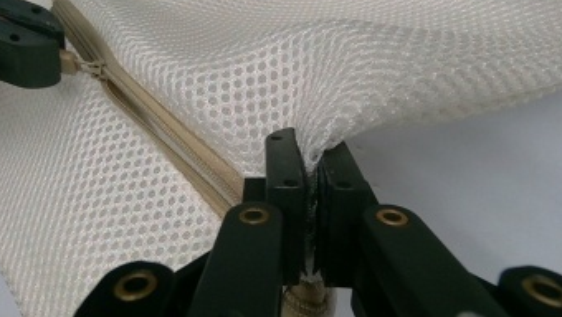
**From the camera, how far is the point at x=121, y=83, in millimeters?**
135 mm

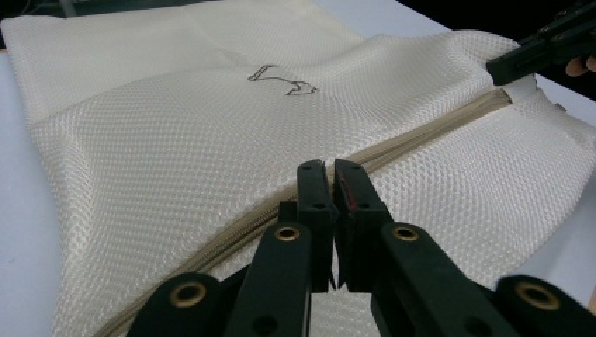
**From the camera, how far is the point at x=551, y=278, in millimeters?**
237 mm

